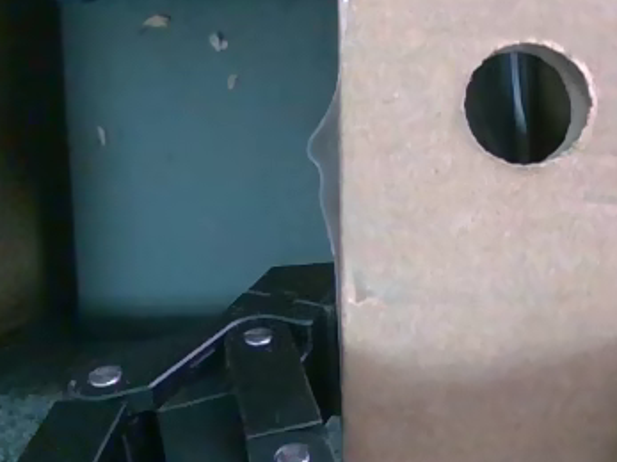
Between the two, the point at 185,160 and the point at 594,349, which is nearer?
the point at 594,349

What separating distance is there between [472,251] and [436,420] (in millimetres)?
28

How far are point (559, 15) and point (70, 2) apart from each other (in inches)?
13.88

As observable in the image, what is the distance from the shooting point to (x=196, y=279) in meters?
0.441

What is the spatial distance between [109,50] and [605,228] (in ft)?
1.161

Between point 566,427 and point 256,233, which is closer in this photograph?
point 566,427

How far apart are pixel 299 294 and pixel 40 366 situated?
0.267m

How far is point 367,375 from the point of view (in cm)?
12.4

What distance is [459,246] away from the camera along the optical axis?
0.121 metres

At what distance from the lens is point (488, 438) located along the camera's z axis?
122mm

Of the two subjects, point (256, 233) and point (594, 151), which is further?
point (256, 233)

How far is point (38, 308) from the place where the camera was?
451 millimetres

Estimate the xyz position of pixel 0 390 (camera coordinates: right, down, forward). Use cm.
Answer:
(-11.7, 6.2, 32.8)

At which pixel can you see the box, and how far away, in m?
(496, 230), 0.120 m

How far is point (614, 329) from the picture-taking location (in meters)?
0.118

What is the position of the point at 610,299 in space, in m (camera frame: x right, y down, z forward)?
(0.048, 0.011, 0.118)

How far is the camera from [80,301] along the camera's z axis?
17.57 inches

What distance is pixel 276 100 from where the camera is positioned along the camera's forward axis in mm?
424
